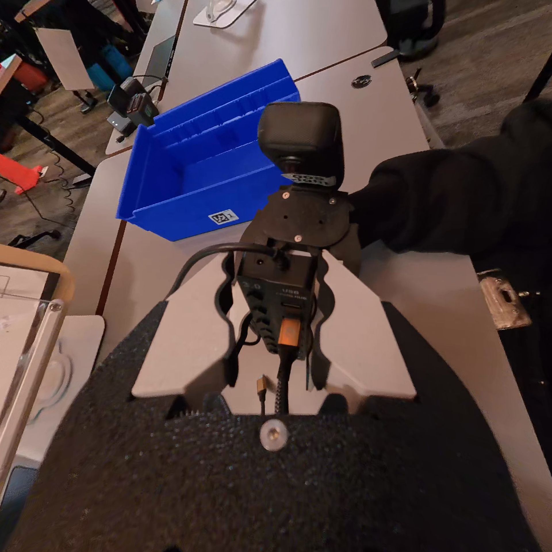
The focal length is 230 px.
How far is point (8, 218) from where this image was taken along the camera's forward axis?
245.3cm

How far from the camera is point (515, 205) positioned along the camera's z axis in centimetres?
23.2

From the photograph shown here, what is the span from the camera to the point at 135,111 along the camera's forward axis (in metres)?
0.589

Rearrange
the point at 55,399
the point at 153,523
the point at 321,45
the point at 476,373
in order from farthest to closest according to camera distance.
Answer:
the point at 321,45 > the point at 55,399 > the point at 476,373 > the point at 153,523

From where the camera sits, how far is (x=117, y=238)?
50.2 cm

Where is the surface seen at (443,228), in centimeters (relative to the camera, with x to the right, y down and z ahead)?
(17.8, -5.1, 24.6)

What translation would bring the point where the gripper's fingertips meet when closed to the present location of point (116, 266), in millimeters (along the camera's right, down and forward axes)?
(-323, -5, 317)

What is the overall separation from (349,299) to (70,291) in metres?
0.426

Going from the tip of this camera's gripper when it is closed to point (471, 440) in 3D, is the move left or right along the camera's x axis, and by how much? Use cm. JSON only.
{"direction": "right", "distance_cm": 4.5}

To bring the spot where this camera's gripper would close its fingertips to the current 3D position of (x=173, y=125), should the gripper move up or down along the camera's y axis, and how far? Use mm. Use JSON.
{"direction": "up", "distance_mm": 264}

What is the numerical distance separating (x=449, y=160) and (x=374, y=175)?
70 millimetres

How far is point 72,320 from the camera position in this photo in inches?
17.78

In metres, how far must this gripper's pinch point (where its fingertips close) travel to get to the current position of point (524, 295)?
0.324

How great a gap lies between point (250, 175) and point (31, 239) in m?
2.521

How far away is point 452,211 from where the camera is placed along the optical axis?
0.237 meters

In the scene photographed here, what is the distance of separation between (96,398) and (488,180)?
1.096ft

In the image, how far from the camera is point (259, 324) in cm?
18.1

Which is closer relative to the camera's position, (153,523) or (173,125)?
(153,523)

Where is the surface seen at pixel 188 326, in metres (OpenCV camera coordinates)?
(-0.031, 0.018, 0.082)

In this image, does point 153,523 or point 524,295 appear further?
point 524,295

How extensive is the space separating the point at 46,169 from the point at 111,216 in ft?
10.310

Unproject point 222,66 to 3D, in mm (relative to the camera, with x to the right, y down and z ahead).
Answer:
(-144, -566, 625)

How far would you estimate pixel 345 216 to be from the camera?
0.609 ft

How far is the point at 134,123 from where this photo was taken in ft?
2.032

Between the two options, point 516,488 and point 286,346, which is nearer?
point 286,346

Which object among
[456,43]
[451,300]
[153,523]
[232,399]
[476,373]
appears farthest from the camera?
[456,43]

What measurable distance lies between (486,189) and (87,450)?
13.16 inches
